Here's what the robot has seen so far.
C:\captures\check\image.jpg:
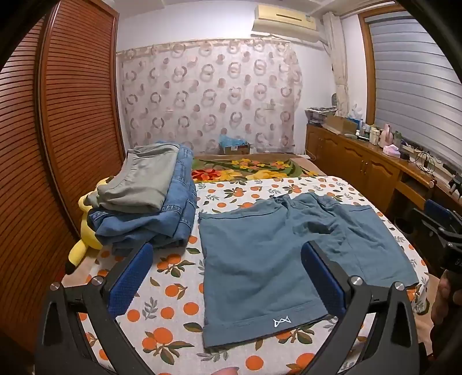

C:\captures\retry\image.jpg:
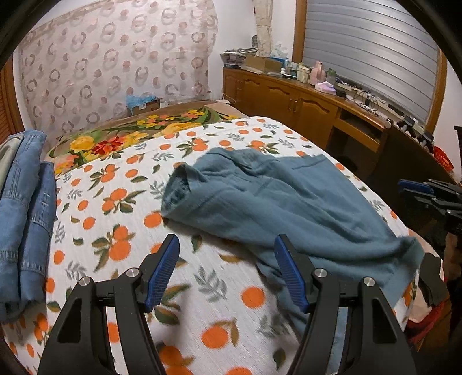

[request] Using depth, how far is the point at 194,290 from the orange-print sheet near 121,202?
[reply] ~142 mm.
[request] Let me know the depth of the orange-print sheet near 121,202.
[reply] ~198 mm.
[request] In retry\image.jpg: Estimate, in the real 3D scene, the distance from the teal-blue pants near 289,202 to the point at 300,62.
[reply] ~1875 mm.
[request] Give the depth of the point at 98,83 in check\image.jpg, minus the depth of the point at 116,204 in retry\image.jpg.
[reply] 539 mm.
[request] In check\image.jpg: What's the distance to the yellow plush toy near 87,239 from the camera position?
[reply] ~507 mm.
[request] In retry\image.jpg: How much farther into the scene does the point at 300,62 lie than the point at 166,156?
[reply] ~1053 mm.
